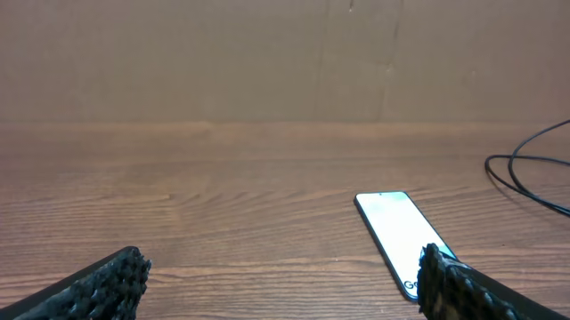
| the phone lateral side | Right. |
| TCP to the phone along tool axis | 19.6 centimetres. |
